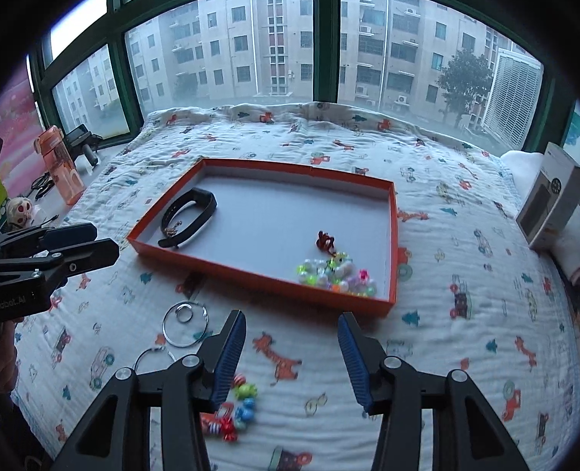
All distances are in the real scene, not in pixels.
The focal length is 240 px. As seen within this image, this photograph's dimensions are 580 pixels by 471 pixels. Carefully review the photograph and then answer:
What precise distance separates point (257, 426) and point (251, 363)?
54mm

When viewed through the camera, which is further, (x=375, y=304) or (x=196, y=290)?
(x=196, y=290)

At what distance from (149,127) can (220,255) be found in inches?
21.57

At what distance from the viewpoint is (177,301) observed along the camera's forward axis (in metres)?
0.213

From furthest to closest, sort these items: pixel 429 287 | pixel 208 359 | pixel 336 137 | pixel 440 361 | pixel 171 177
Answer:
1. pixel 336 137
2. pixel 171 177
3. pixel 429 287
4. pixel 440 361
5. pixel 208 359

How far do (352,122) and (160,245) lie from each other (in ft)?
1.489

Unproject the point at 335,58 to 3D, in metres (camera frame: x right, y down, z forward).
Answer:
(0.100, -0.399, 0.409)

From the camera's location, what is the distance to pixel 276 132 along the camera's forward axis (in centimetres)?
47.0

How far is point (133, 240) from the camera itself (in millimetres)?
234

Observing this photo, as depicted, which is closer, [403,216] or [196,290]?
[196,290]

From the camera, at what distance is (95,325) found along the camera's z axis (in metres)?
0.185

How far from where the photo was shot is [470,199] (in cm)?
32.0

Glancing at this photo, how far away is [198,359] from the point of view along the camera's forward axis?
0.072 metres

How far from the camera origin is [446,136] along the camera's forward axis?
1.458 ft

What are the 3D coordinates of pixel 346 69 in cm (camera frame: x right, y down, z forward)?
(12.8, -38.7, 43.2)

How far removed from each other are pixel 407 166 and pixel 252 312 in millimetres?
365

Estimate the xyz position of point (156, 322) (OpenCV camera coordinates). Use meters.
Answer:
(-0.134, 0.084, 0.195)

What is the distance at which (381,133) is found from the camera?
18.47 inches

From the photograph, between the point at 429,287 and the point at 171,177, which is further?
the point at 171,177

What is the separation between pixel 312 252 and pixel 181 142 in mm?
425

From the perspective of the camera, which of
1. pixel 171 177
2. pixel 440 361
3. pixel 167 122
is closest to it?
pixel 440 361

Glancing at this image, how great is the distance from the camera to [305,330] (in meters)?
0.192

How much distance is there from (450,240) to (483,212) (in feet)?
0.438
